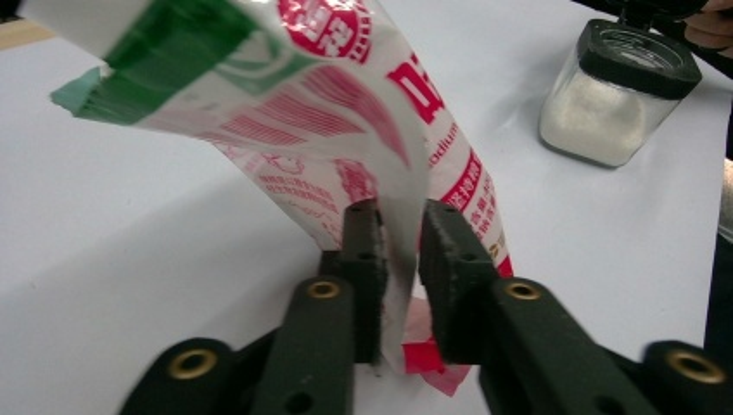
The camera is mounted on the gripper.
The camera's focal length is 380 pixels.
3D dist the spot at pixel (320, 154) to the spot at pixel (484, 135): 24 centimetres.
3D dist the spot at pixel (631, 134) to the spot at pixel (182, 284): 31 centimetres.
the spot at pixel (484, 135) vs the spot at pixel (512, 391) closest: The spot at pixel (512, 391).
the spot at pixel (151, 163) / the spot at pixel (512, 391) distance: 25 centimetres.
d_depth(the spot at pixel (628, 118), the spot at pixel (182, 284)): 7 centimetres.
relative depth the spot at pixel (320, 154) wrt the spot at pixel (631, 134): -16 centimetres.
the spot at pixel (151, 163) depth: 25 centimetres.
